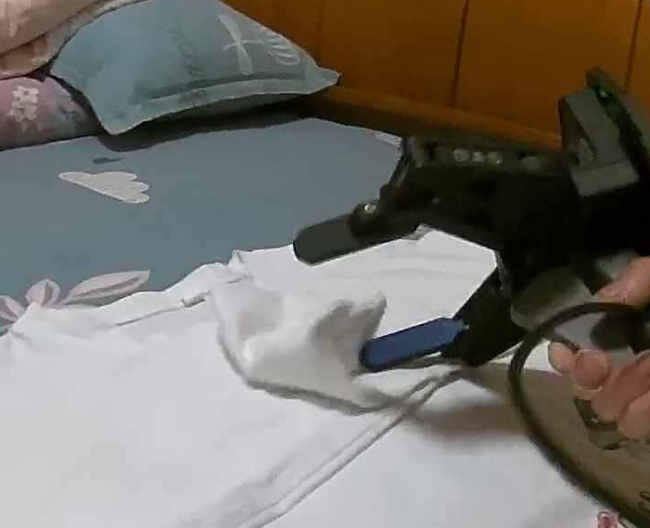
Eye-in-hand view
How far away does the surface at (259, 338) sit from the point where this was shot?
34.0 cm
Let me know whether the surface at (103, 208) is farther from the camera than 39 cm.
yes
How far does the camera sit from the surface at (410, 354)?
34.2 cm
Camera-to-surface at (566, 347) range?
27.1 cm
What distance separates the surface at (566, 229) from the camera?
28.6 cm
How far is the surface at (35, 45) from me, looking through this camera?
82.4 cm
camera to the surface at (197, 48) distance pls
86.6 cm
